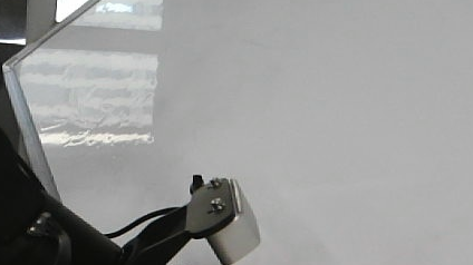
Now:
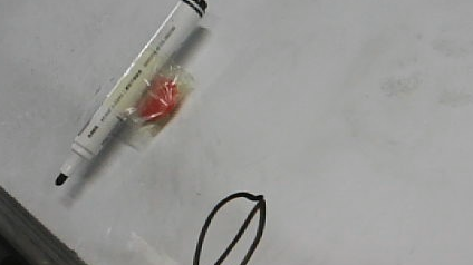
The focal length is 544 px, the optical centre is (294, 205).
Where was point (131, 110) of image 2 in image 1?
out of view
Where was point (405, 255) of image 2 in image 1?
out of view
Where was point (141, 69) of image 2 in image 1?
out of view
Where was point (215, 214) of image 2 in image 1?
out of view
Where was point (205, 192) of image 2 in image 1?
out of view
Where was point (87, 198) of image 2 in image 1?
out of view
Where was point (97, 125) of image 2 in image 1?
out of view
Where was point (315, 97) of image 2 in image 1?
out of view
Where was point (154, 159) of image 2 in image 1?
out of view
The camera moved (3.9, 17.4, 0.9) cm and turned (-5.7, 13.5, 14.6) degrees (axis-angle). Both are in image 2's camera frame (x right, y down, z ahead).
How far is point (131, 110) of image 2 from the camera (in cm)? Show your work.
Match in image 1: out of view, so can't triangulate
Estimated depth ≈ 33.2 cm
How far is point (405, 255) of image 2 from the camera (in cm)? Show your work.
Match in image 1: out of view, so can't triangulate
Estimated depth ≈ 25.3 cm
